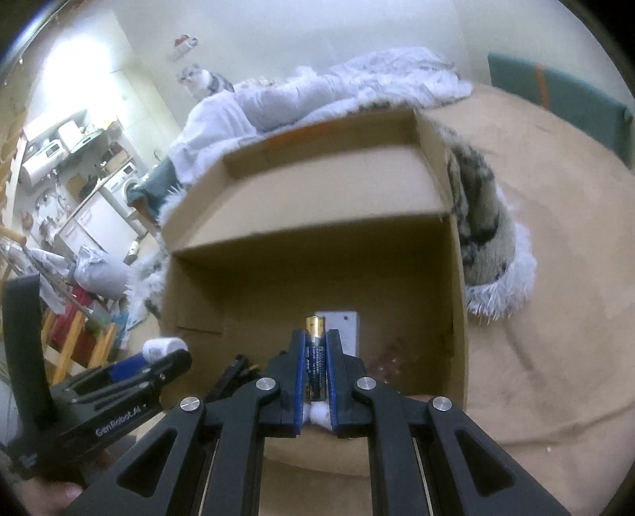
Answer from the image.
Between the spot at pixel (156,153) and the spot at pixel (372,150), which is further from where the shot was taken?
the spot at pixel (156,153)
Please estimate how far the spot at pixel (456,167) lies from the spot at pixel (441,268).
Estimated: 95 mm.
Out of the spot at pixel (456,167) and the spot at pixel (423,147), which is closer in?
It's the spot at pixel (456,167).
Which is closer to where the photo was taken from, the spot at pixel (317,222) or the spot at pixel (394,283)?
The spot at pixel (317,222).
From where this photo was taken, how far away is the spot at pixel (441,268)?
203 mm.
